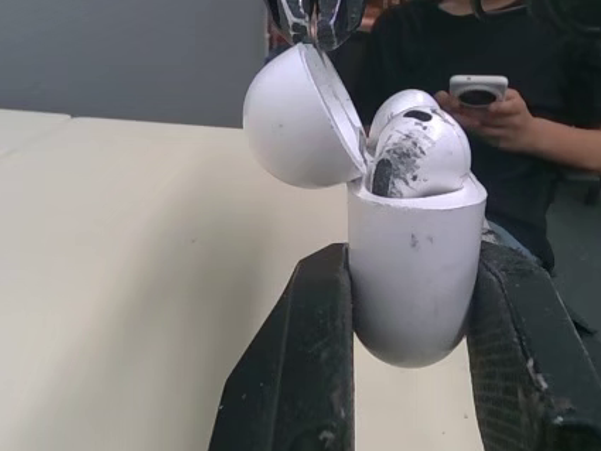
Prompt: To place the earbud at the lid, which direction across the image would it travel, left or right?
Response: left

Prompt: So the gripper opens to 30 millimeters. Is the earbud narrow enough for it? (Y/N)
Response: Y

